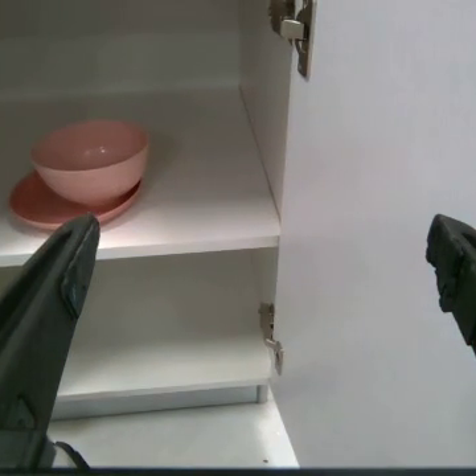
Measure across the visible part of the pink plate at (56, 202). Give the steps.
Actual span ≈ 14.6 cm
Edges: (9, 198), (125, 209)
Span in pixels = √((125 − 9)² + (209 − 198)²) = 117 px
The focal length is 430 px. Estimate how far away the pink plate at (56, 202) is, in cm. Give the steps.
Depth = focal length × actual span / span in pixels = 430 × 14.6 / 117 = 53.7 cm
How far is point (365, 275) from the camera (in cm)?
30.8
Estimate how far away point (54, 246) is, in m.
0.104
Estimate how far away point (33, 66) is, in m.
0.779
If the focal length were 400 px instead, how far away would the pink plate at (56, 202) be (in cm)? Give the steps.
Depth = focal length × actual span / span in pixels = 400 × 14.6 / 117 = 49.9 cm
